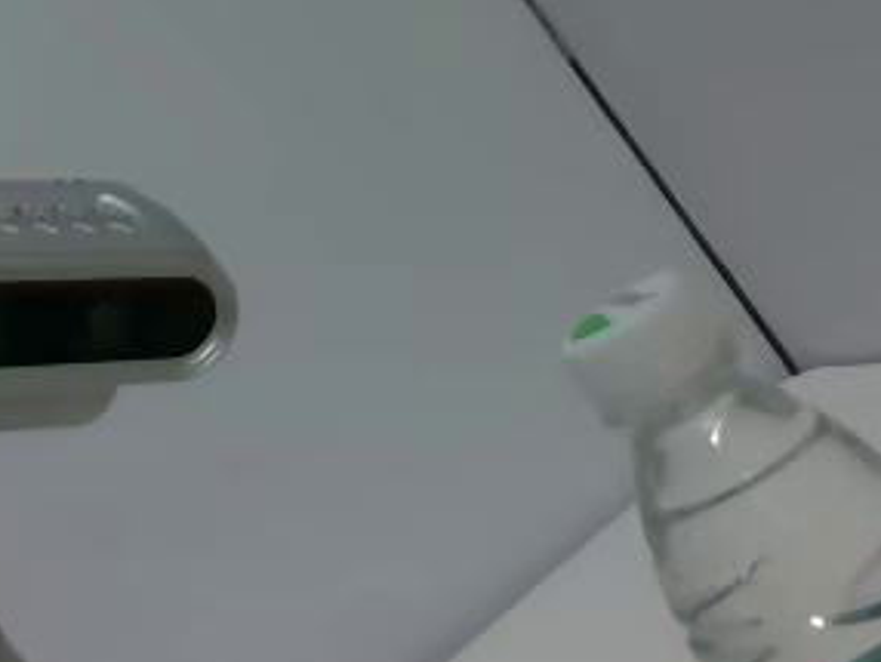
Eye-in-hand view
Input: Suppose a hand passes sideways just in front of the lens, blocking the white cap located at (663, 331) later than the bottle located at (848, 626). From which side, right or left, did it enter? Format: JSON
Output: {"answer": "right"}
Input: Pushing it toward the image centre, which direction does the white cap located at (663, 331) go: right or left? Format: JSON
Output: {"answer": "left"}
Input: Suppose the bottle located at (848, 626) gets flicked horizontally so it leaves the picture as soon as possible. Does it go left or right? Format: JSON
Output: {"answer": "right"}
